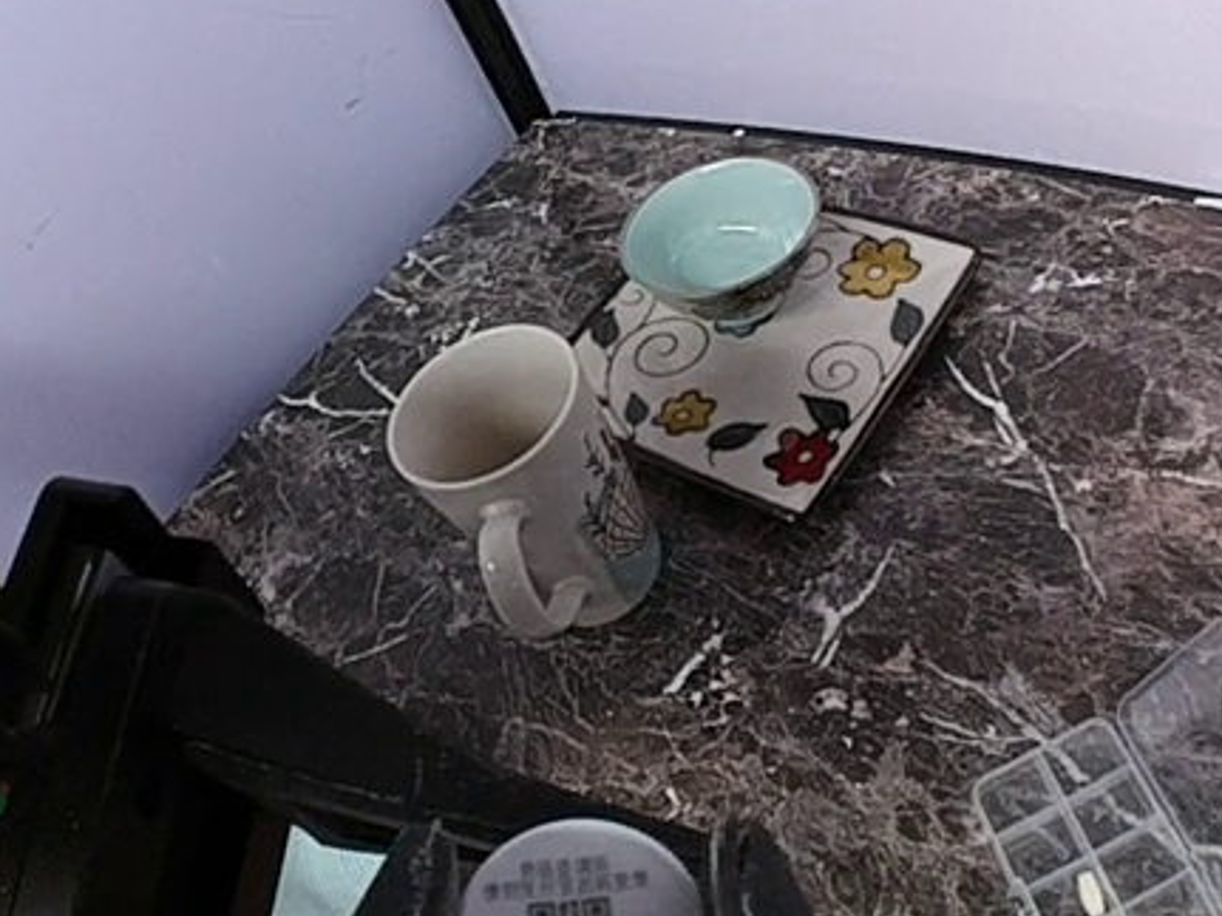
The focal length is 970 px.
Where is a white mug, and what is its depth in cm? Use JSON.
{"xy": [568, 554], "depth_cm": 42.6}
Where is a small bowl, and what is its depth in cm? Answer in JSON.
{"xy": [721, 236], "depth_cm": 58.0}
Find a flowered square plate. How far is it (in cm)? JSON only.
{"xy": [758, 412], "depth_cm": 52.4}
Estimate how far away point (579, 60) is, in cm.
83.0
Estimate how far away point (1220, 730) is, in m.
0.321
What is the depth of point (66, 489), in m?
0.127
